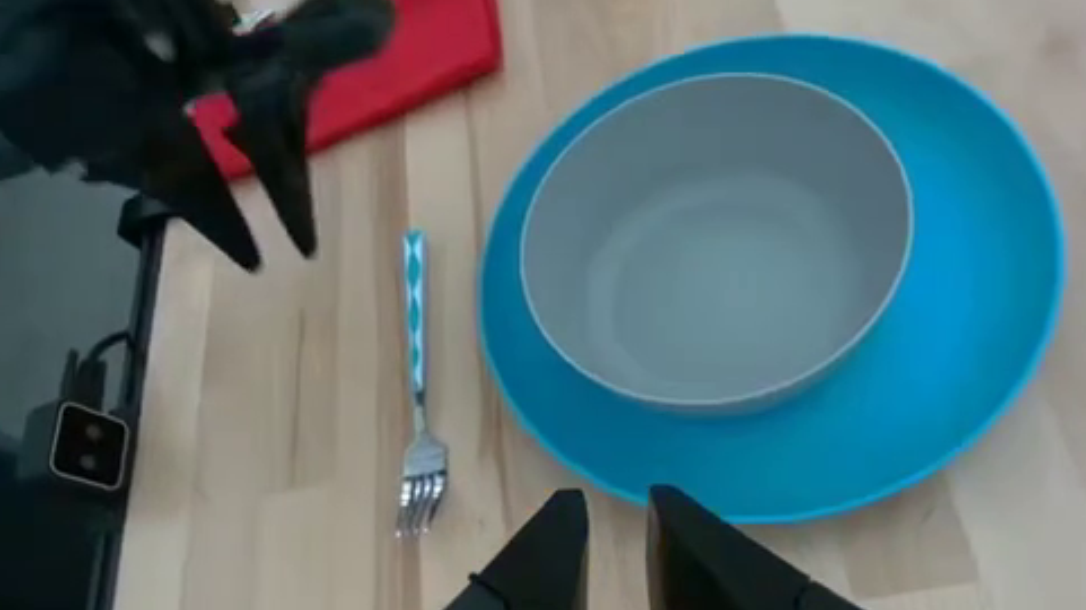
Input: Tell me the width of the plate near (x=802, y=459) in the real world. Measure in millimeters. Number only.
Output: 246
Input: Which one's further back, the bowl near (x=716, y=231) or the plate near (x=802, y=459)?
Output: bowl
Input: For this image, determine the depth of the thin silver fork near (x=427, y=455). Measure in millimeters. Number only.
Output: 366
